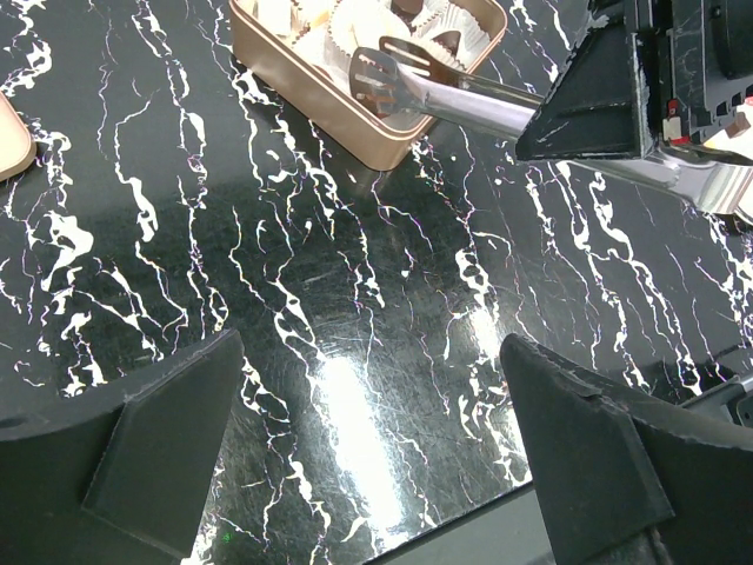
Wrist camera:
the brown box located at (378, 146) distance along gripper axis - 9.7 inches
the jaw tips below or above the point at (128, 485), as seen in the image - above
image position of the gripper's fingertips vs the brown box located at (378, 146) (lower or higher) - lower
